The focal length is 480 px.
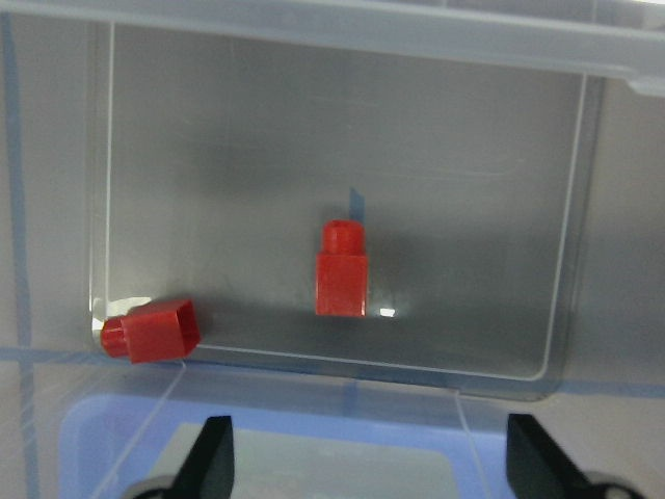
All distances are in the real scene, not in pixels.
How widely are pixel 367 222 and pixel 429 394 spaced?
0.13 m

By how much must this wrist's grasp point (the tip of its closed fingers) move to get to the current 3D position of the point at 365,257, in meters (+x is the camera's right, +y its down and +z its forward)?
(0.005, -0.054, 0.131)

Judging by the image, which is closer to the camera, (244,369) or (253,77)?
(253,77)

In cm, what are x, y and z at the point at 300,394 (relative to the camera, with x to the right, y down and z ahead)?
(-2.5, 9.9, 32.9)

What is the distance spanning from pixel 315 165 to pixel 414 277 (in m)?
0.10

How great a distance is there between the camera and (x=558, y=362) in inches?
13.02

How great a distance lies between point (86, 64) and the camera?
315 millimetres

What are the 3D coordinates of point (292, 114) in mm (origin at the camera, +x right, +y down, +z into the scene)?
(-29, -88, 315)

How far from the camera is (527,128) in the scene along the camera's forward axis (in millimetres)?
311

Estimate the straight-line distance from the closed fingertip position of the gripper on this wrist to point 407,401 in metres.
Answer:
0.17

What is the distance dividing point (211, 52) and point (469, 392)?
0.29 m

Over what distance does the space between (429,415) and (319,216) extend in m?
0.15

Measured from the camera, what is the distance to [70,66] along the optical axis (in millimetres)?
315

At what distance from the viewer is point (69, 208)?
1.076ft

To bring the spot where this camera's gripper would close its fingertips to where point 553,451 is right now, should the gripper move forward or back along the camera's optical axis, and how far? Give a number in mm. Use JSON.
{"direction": "back", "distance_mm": 38}

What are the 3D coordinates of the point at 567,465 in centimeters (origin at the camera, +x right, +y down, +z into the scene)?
(5.6, 5.2, 11.6)

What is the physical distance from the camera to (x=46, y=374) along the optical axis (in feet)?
1.13

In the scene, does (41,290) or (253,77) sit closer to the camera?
(253,77)

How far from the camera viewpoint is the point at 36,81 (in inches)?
12.48

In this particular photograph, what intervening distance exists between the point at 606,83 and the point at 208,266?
0.29 m

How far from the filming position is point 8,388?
34.8 cm

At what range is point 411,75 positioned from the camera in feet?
1.01

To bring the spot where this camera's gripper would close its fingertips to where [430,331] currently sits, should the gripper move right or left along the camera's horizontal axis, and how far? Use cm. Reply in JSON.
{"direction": "right", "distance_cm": 5.3}

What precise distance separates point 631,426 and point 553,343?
0.08 metres
